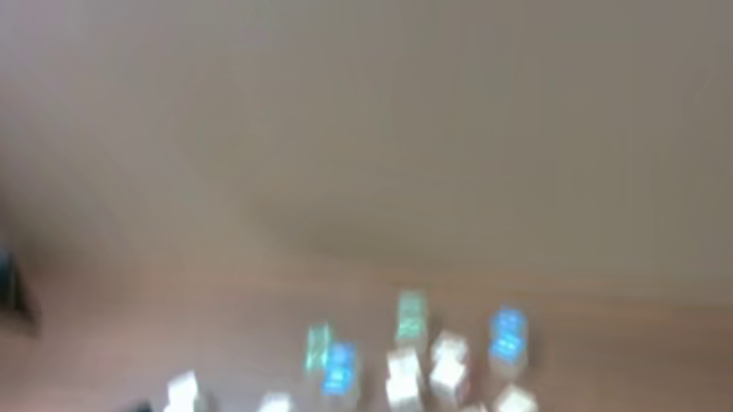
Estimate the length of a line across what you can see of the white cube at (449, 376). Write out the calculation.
True span ≈ 4.6 cm
Endpoints: (449, 360), (449, 405)
Span in pixels = 405 - 360 = 45 px
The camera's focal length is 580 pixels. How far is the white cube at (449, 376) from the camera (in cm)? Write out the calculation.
Distance from the camera = focal length * true span / span in pixels = 580 * 4.6 / 45 = 59.3 cm
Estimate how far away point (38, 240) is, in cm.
98.8
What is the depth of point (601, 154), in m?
0.56
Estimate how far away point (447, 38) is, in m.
0.54
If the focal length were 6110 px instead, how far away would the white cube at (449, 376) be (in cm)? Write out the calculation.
Distance from the camera = focal length * true span / span in pixels = 6110 * 4.6 / 45 = 624.6 cm
